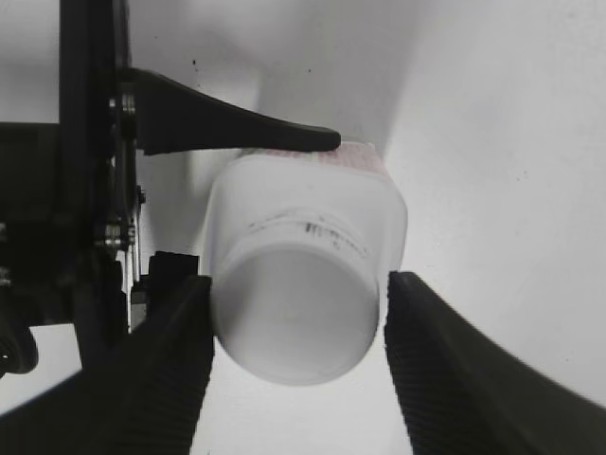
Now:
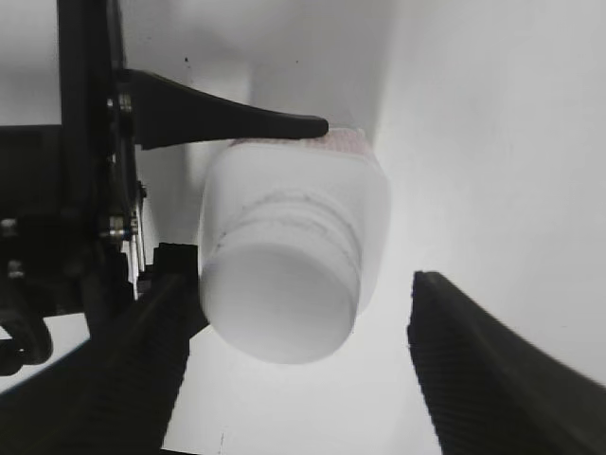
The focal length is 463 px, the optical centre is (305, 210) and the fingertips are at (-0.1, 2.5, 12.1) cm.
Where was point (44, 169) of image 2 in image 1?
[39, 170]
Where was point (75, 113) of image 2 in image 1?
[74, 112]
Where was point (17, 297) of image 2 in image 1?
[2, 304]
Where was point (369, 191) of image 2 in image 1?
[383, 211]
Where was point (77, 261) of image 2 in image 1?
[69, 270]
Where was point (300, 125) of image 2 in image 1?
[311, 137]
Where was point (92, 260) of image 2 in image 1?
[85, 269]
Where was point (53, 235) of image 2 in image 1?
[44, 242]
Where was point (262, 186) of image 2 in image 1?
[271, 201]
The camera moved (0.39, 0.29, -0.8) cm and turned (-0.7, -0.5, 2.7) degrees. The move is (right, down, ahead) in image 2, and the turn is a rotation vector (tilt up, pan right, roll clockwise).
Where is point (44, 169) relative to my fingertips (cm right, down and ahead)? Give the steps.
In image 1: (39, 170)
Lens distortion: small
Without the rotation = (39, 170) rotated by (0.7, 0.5, -2.7) degrees = (42, 177)
Parallax in y = 177 - 169 = 8 px, too small to triangulate
Estimated depth ≈ 13.6 cm
Right of the camera = (x - centre x) · depth / focal length = (44 - 305) · 13.6 / 463 = -7.7 cm
Down from the camera = (y - centre y) · depth / focal length = (169 - 210) · 13.6 / 463 = -1.2 cm
From the fingertips = (right, down, depth) - fingertips = (-7.7, -1.2, 13.6) - (-0.1, 2.5, 12.1) = (-7.6, -3.7, 1.5) cm
Would the fingertips close on that exact spot? no
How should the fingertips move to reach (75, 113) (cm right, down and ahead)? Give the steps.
In image 1: (74, 112)
Lens distortion: small
Without the rotation = (74, 112) rotated by (0.7, 0.5, -2.7) degrees = (74, 117)
Parallax in y = 117 - 113 = 4 px, too small to triangulate
Estimated depth ≈ 14.3 cm
Right of the camera = (x - centre x) · depth / focal length = (75 - 305) · 14.3 / 463 = -7.1 cm
Down from the camera = (y - centre y) · depth / focal length = (113 - 210) · 14.3 / 463 = -3.0 cm
From the fingertips = (right, down, depth) - fingertips = (-7.1, -3.0, 14.3) - (-0.1, 2.5, 12.1) = (-7.0, -5.5, 2.2) cm
Would the fingertips close on that exact spot? no
